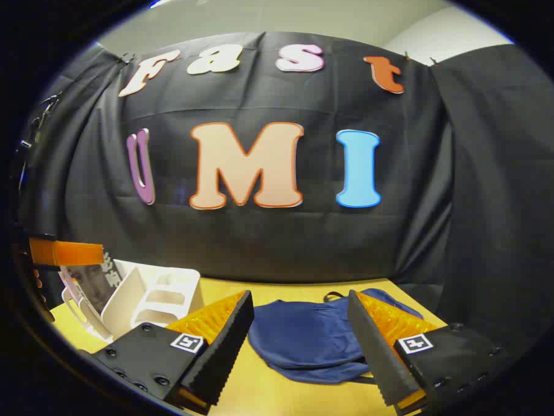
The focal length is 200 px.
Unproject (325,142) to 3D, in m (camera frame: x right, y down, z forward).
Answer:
(0.157, -0.250, 0.622)

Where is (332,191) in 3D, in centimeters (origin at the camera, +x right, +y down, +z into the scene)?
(18.3, -6.0, 63.6)

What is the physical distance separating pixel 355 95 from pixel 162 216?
869mm

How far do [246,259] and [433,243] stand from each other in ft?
2.536

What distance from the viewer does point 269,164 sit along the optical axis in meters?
0.599

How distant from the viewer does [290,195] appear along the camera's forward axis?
0.618 meters

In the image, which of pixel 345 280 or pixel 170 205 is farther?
pixel 345 280

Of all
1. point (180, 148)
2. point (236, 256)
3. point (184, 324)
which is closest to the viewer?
point (184, 324)

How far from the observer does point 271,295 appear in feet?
2.057

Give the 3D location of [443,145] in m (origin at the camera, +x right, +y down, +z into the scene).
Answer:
(0.736, -0.332, 0.620)

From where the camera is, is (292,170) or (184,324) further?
(292,170)

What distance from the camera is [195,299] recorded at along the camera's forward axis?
303 mm

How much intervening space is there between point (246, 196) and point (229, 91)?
16.78 inches

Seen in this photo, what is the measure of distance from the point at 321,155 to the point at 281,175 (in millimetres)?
154

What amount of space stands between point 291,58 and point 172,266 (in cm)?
103.4

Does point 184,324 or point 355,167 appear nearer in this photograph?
point 184,324

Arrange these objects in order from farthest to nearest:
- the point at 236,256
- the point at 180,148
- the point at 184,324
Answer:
the point at 236,256
the point at 180,148
the point at 184,324

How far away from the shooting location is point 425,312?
1.515 ft

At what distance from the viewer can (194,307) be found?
28.5cm

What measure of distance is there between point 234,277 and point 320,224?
0.388 m

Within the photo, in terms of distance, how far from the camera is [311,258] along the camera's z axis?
0.673 metres

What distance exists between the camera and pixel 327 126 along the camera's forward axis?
2.031 ft

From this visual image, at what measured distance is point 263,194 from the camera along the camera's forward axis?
1.997 ft
